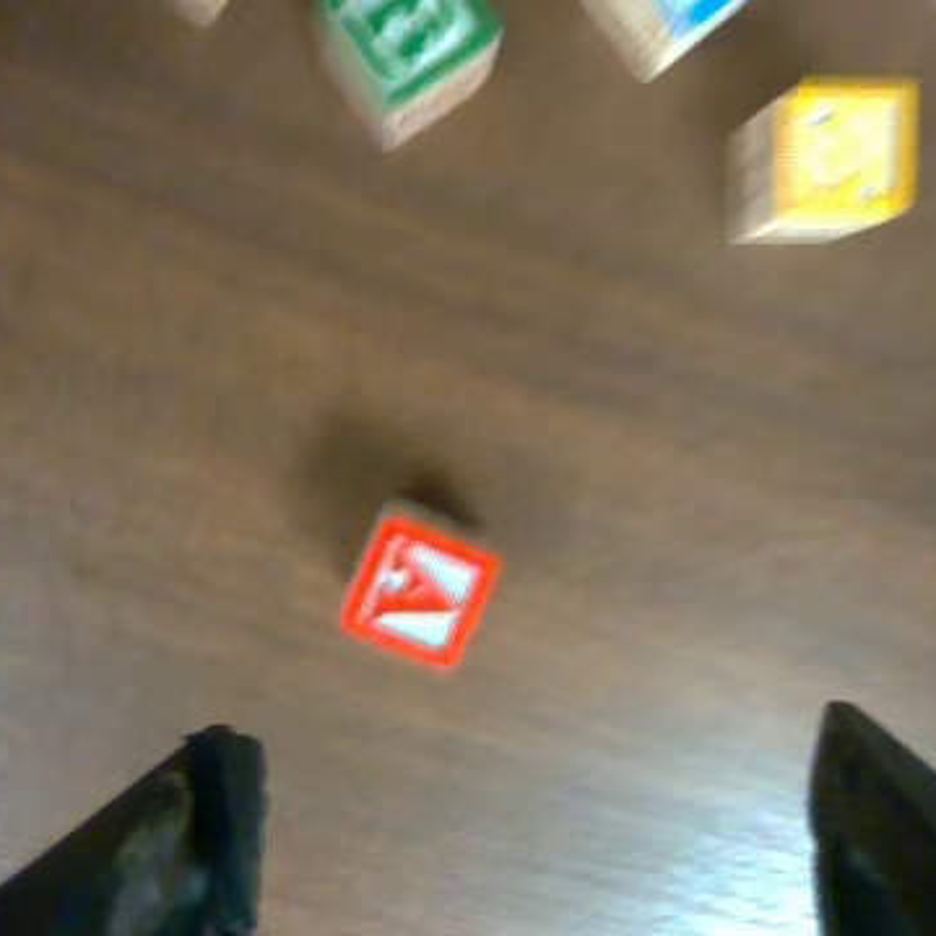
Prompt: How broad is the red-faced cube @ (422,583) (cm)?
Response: 3.2cm

